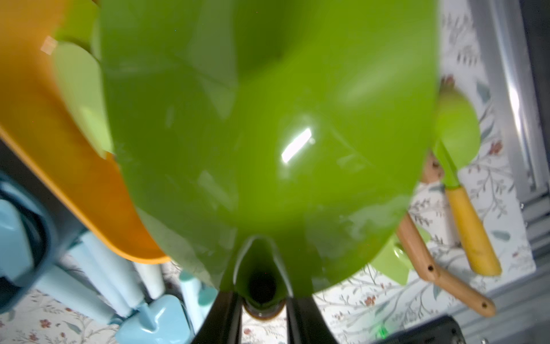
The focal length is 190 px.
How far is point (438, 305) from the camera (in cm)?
27.8
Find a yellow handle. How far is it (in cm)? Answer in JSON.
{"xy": [484, 262], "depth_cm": 22.3}
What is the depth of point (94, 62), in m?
0.162
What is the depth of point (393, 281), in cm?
26.9
